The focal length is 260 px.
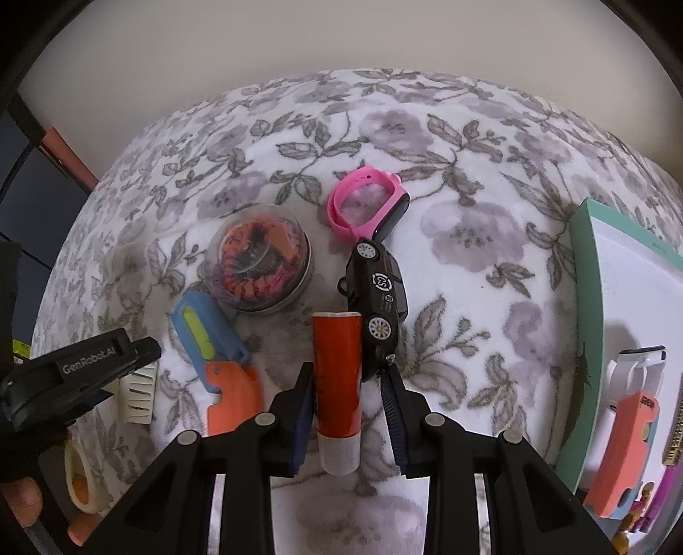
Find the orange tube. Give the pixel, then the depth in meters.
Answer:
(338,380), 0.098 meters

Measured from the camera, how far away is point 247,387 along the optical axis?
12.7 centimetres

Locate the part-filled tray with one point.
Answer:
(583, 342)

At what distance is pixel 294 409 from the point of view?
0.083 metres

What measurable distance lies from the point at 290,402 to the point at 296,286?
8.1 cm

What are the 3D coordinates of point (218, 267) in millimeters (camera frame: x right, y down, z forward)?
(-82, -21, 154)

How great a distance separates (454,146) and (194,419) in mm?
299

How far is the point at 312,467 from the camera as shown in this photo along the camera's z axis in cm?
12.6

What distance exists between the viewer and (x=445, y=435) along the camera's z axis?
0.067 m

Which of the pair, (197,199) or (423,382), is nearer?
(423,382)

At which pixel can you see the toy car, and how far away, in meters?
(378,299), 0.114 meters

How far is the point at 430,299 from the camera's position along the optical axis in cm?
14.8

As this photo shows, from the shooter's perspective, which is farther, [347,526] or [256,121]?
[256,121]

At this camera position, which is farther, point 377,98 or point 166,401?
point 377,98

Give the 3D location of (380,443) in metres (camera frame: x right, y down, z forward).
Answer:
(0.019, 0.076, 0.125)

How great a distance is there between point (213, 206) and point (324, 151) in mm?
116

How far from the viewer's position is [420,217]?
16.8 centimetres

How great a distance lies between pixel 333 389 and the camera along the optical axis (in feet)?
0.322

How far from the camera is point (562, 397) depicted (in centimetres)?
11.0

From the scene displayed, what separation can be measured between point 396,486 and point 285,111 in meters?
0.380
